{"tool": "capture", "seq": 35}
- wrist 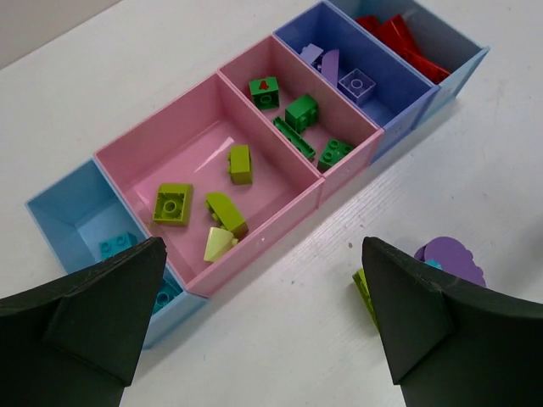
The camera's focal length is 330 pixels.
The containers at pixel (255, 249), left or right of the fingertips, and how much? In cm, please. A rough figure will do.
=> 1 to the left
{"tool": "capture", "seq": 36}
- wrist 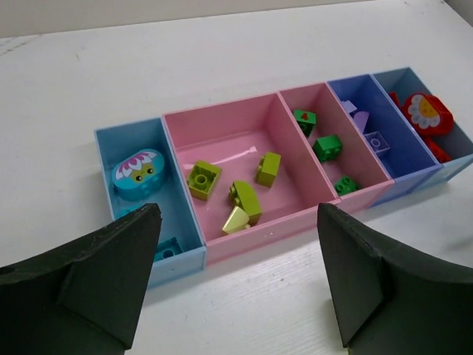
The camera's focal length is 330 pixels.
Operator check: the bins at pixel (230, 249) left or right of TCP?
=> left
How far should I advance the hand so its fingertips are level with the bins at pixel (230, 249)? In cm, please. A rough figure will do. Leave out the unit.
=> 7
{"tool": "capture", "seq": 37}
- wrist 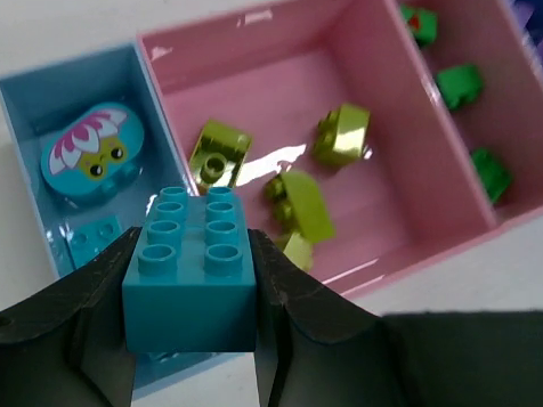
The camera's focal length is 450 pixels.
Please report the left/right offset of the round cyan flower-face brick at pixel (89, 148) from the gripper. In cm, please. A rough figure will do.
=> 6 to the left
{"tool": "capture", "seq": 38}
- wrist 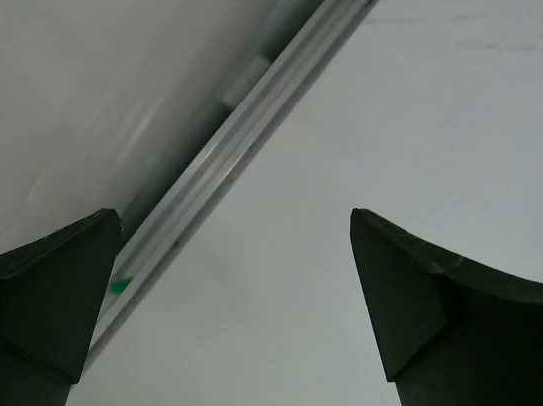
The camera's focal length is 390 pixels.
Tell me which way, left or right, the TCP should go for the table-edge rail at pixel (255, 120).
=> right
